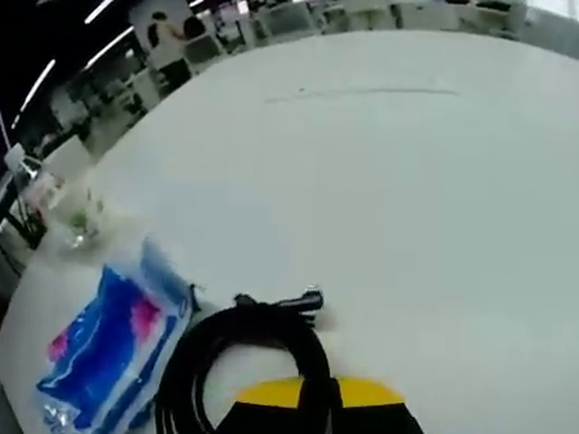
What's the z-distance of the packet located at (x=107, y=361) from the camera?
The packet located at (x=107, y=361) is at a depth of 14.5 centimeters.

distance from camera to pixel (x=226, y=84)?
Looking through the camera, pixel (x=226, y=84) is about 60.6 centimeters away.

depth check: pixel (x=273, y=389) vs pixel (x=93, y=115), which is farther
Of pixel (x=273, y=389) and pixel (x=93, y=115), the camera is farther from pixel (x=93, y=115).

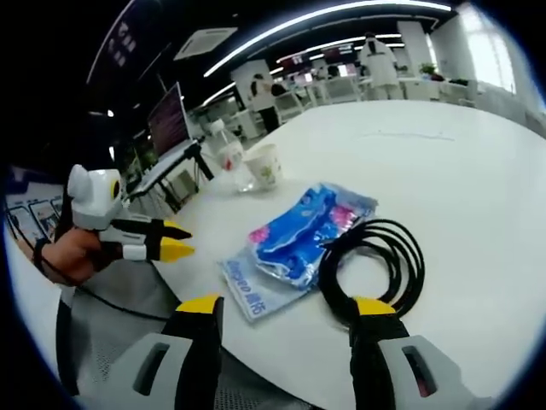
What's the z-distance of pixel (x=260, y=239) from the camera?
Pixel (x=260, y=239) is at a depth of 24.1 centimeters.

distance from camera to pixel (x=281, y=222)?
Looking through the camera, pixel (x=281, y=222) is about 25.4 centimeters away.

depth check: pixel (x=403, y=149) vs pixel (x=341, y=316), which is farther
Of pixel (x=403, y=149) and pixel (x=341, y=316), the camera is farther from pixel (x=403, y=149).

